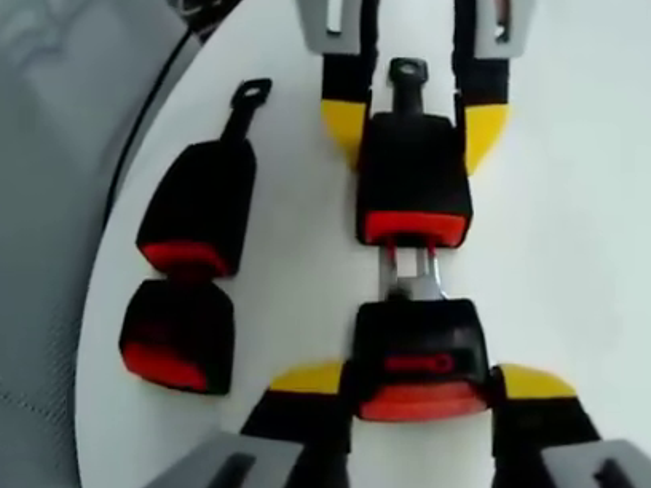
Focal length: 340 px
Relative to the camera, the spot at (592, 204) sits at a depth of 151 millimeters.
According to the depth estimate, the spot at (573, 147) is 172 millimeters from the camera.
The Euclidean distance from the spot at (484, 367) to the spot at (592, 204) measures 129 millimeters.
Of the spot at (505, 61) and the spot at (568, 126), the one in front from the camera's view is the spot at (505, 61).
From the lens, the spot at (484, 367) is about 106 millimeters away.
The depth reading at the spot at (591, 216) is 148 millimeters.
